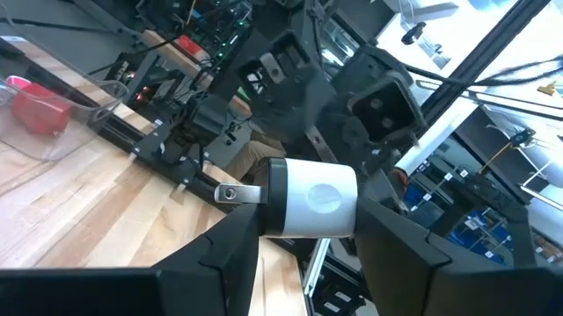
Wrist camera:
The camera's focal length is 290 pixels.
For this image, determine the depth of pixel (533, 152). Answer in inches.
182.6
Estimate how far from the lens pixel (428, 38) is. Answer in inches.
148.9
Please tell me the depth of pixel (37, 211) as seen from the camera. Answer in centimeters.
33.5
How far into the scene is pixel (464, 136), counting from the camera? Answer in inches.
194.4
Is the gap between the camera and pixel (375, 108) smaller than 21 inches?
yes
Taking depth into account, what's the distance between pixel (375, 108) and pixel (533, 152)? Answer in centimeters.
598.7
